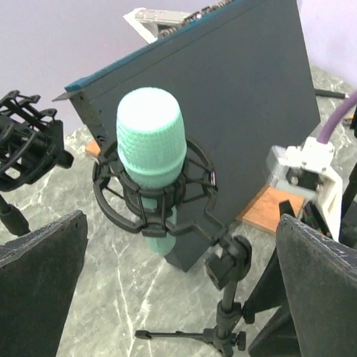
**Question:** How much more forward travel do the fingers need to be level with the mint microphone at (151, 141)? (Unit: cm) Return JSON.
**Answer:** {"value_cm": 5.5}

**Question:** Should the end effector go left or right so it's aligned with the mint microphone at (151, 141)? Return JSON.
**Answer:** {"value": "left"}

